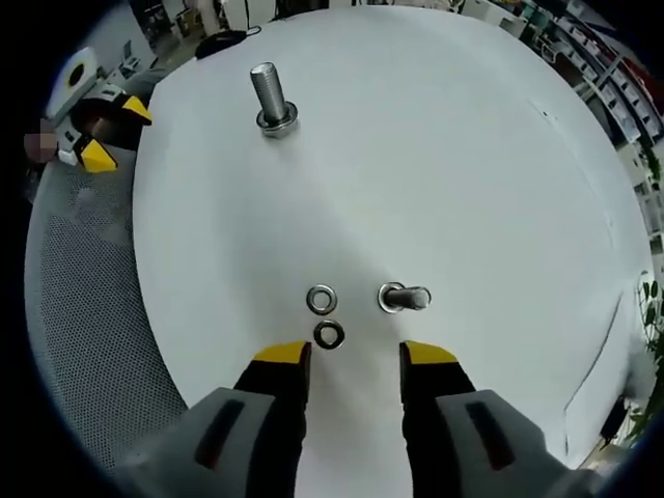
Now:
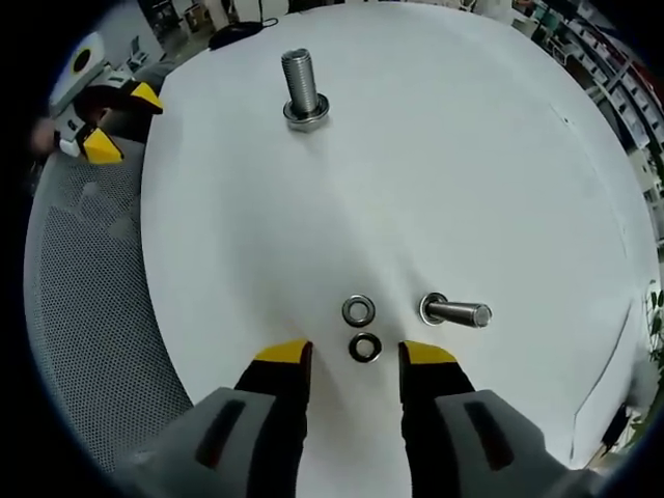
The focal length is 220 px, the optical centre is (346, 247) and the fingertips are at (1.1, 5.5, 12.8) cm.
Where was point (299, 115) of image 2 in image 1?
[270, 123]
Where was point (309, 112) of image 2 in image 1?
[280, 119]
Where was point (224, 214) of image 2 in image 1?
[208, 216]
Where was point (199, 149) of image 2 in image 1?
[185, 156]
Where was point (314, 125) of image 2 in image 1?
[284, 131]
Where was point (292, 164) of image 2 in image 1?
[265, 168]
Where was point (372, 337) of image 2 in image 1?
[336, 324]
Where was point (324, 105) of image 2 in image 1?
[292, 112]
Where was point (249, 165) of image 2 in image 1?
[228, 170]
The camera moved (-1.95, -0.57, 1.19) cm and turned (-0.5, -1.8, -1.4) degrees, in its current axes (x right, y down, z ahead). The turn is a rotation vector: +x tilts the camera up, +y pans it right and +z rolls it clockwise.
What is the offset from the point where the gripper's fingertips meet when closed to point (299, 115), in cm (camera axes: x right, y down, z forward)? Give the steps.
Match in image 1: (270, 123)
Lens distortion: too large to triangulate
Depth ≈ 14.4 cm
Right of the camera ≈ -3.6 cm
Down from the camera ≈ -10.2 cm
From the fingertips = (right, down, depth) - fingertips = (-3.6, -10.2, 14.4) - (1.1, 5.5, 12.8) = (-4.7, -15.7, 1.6) cm
Between the fingers? no
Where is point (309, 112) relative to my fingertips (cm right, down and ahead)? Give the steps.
Match in image 1: (280, 119)
Lens distortion: too large to triangulate
Depth ≈ 14.3 cm
Right of the camera ≈ -2.8 cm
Down from the camera ≈ -10.3 cm
From the fingertips = (right, down, depth) - fingertips = (-2.8, -10.3, 14.3) - (1.1, 5.5, 12.8) = (-3.9, -15.8, 1.5) cm
Between the fingers? no
